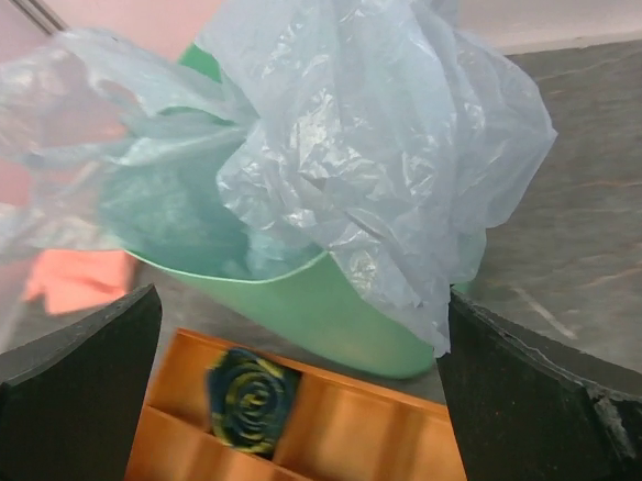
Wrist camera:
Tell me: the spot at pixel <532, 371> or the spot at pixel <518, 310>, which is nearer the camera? spot at pixel <532, 371>
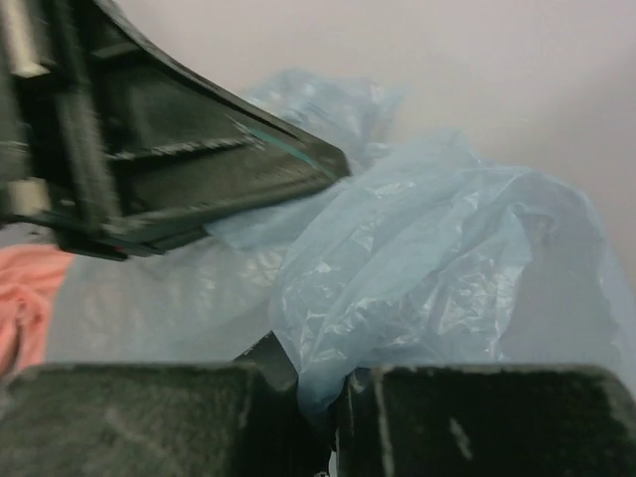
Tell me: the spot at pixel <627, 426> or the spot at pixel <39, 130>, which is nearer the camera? spot at pixel <627, 426>
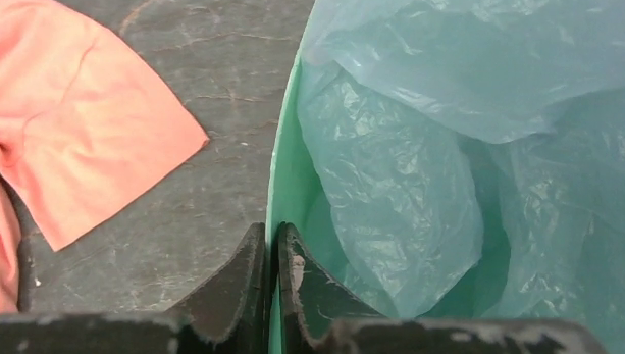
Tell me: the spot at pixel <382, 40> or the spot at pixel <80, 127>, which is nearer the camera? spot at pixel <382, 40>
